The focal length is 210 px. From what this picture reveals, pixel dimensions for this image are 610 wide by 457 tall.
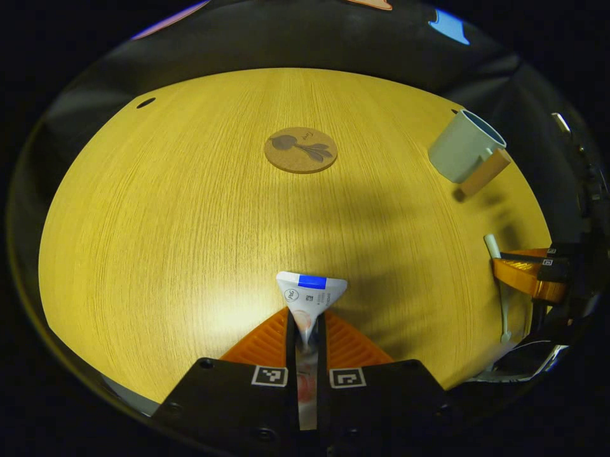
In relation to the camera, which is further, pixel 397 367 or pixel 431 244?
pixel 431 244

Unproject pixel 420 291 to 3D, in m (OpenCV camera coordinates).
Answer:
(0.105, 0.065, 0.157)

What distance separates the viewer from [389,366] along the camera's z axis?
2.50 inches

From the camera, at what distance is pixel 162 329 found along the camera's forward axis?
0.409ft

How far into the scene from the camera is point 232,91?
271mm

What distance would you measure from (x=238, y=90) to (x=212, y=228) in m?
0.307

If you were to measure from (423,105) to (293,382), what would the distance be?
0.586 metres

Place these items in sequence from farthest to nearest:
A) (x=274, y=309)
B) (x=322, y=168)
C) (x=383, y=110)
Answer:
(x=383, y=110)
(x=322, y=168)
(x=274, y=309)

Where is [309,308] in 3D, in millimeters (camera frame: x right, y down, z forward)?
(3, 60, 124)

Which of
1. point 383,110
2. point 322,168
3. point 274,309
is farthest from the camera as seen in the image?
point 383,110

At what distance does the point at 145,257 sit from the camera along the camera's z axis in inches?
5.85

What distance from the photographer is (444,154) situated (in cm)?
20.2

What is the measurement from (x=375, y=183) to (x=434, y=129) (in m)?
0.252

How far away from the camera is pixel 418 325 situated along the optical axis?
14.3 cm

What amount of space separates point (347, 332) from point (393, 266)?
0.086 metres

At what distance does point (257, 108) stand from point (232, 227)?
213 millimetres

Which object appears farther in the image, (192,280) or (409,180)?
(409,180)

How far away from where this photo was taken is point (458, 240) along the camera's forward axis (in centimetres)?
18.0

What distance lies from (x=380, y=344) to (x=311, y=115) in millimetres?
314

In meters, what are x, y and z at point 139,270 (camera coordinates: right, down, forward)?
(-0.159, 0.044, 0.143)

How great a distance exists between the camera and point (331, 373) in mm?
64

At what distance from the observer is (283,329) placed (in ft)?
0.363

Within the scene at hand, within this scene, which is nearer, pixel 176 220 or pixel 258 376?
pixel 258 376
